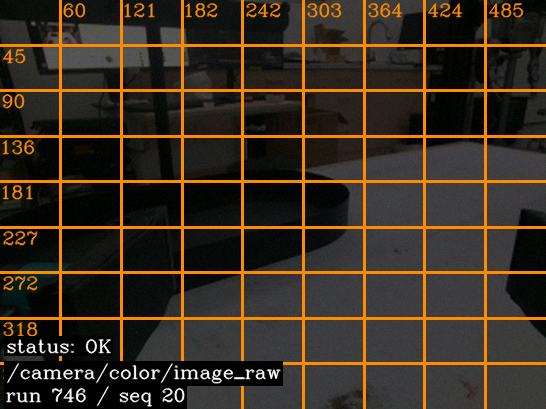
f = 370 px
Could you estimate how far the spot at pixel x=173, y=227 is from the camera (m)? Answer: 0.36 meters
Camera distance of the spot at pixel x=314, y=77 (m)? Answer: 2.68 meters
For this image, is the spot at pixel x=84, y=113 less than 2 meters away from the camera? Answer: Nope
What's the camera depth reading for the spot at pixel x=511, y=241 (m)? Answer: 0.30 meters
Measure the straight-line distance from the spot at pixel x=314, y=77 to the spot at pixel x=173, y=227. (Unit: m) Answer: 2.54 meters
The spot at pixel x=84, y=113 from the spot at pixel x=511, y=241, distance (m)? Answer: 3.08 meters
